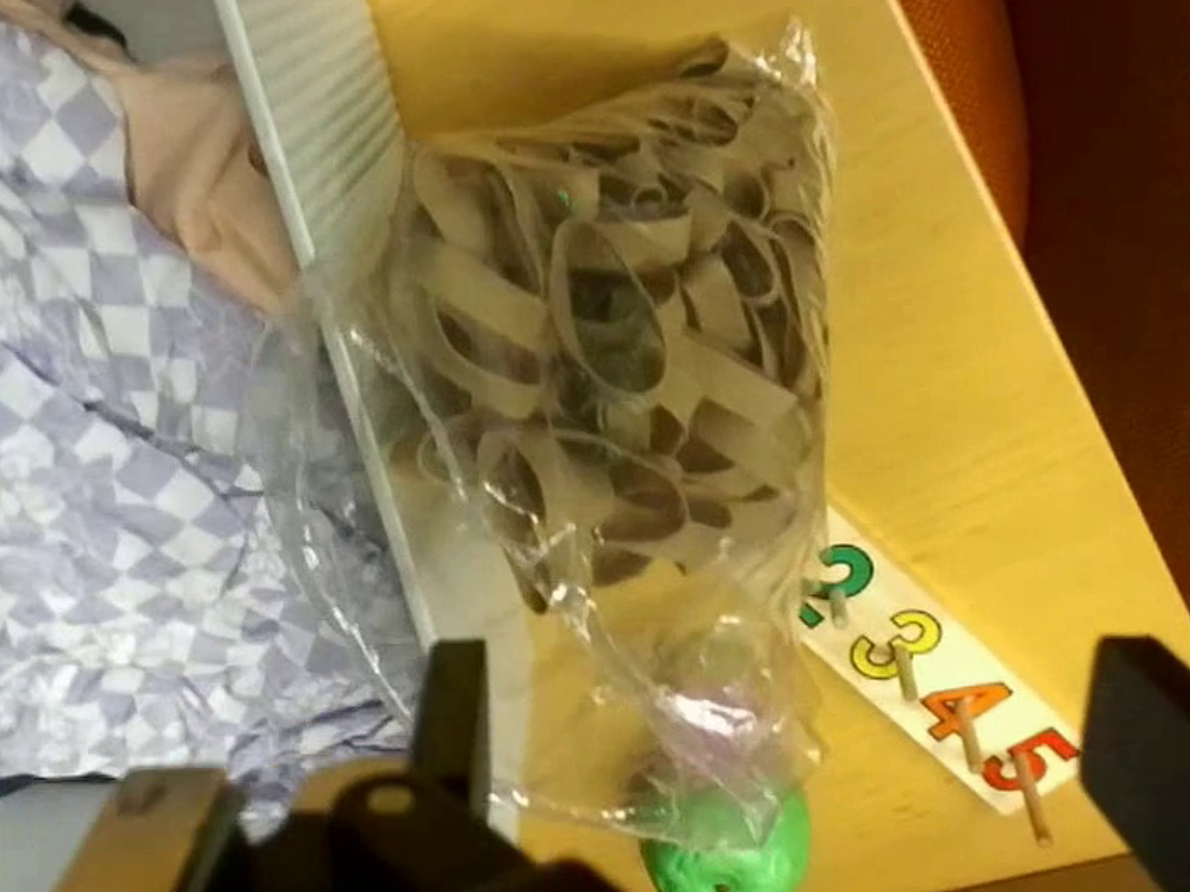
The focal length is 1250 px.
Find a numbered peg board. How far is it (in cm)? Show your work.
Location: (897, 612)
Edge pixels: (886, 713), (965, 628)
Span in the image = √((965 - 886)² + (713 - 628)²) = 116 px
True span ≈ 5.4 cm
Depth = focal length × true span / span in the image = 1250 × 5.4 / 116 = 58.2 cm
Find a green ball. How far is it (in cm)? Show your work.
Location: (724, 884)
Edge pixels: (642, 857), (808, 857)
Span in the image = 808 - 642 = 166 px
True span ≈ 7.5 cm
Depth = focal length × true span / span in the image = 1250 × 7.5 / 166 = 56.5 cm
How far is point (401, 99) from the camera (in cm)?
45.6
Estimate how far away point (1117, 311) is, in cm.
67.1
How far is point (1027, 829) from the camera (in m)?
0.61
